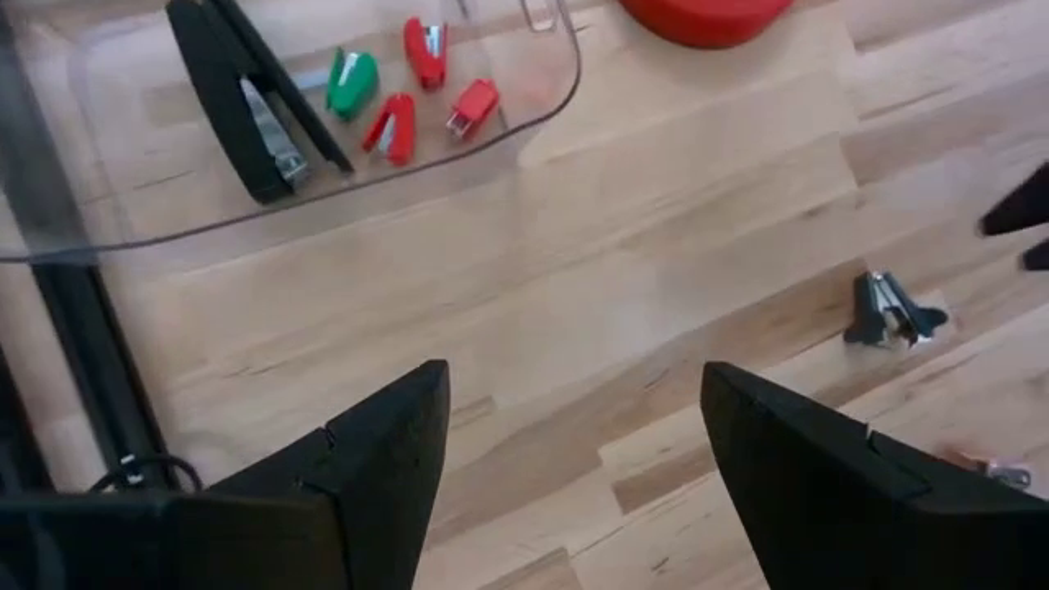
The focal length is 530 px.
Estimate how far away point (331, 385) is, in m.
0.306
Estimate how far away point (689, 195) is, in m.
0.354
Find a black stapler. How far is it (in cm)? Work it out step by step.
Pixel: (235, 68)
Edge pixels: (209, 117), (284, 71)
Span in the image = √((284 - 209)² + (117 - 71)²) = 88 px
Physical span ≈ 4.6 cm
Distance from the camera = focal length × physical span / span in the image = 530 × 4.6 / 88 = 27.7 cm
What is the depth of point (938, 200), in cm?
38.7
